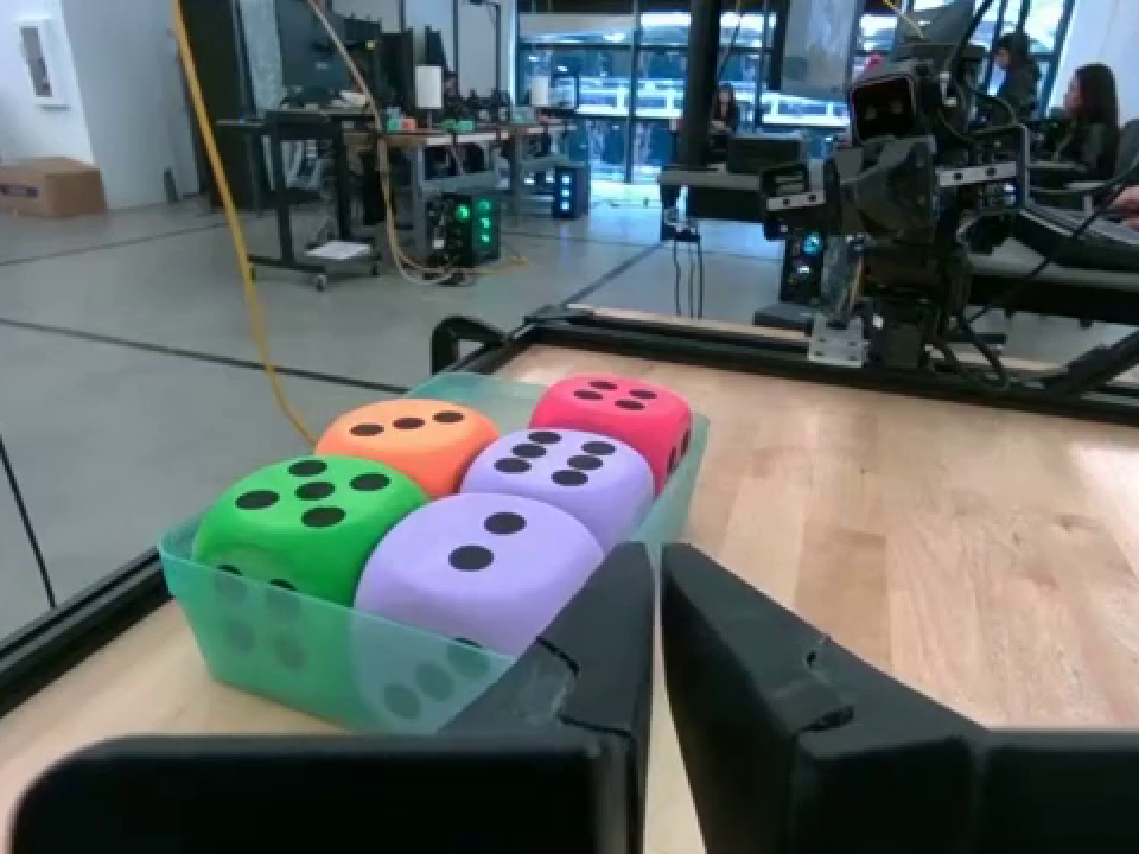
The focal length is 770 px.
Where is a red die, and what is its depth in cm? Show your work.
Position in the image: (618, 406)
Opposite edges: (553, 384), (683, 452)
Span in pixels = √((683 − 553)² + (452 − 384)²) = 147 px
Physical span ≈ 8.2 cm
Depth = focal length × physical span ÷ span in pixels = 770 × 8.2 ÷ 147 = 43.0 cm
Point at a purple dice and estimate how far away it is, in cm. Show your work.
Position in the image: (561, 466)
Opposite edges: (490, 446), (646, 509)
Span in pixels = √((646 − 490)² + (509 − 446)²) = 168 px
Physical span ≈ 8.0 cm
Depth = focal length × physical span ÷ span in pixels = 770 × 8.0 ÷ 168 = 36.7 cm
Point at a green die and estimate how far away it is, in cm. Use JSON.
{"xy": [297, 523], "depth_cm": 30.2}
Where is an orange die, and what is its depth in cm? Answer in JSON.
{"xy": [418, 435], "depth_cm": 38.5}
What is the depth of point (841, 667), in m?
0.07
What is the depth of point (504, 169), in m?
5.42
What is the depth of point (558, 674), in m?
0.07
